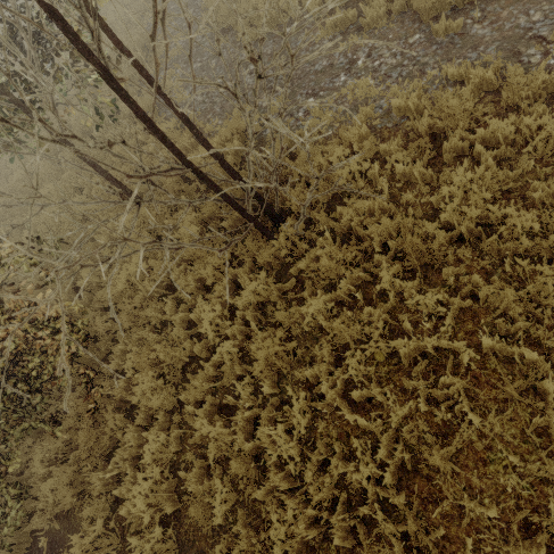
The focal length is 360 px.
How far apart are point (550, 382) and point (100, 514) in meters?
5.78

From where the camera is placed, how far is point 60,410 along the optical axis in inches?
265

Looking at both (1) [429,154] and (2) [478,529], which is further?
(1) [429,154]

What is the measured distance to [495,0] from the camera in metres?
5.98

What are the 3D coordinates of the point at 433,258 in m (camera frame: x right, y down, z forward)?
(2.00, -0.24, 4.57)

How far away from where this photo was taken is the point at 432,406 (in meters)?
4.14

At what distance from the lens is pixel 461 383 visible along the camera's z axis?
12.7 ft

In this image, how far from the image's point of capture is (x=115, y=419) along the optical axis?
616 centimetres

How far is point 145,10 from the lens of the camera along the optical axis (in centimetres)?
1381

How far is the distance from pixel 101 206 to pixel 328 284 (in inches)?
241

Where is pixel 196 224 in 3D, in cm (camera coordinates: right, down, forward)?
(-151, -100, 683)

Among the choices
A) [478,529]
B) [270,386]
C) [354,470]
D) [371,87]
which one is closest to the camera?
[478,529]

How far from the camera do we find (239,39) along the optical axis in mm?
9043

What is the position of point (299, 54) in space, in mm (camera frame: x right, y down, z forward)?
(526, -5151, 8034)

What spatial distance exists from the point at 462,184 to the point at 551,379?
93.4 inches

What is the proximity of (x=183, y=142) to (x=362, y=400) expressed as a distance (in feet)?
21.9

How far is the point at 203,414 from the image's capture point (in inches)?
200

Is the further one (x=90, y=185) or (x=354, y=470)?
(x=90, y=185)

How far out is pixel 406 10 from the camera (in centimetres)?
693

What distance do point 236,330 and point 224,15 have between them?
367 inches

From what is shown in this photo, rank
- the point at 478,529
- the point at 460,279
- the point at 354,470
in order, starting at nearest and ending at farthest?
the point at 478,529 < the point at 354,470 < the point at 460,279

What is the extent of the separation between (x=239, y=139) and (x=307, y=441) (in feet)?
18.8

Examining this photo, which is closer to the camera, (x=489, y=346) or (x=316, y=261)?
(x=489, y=346)
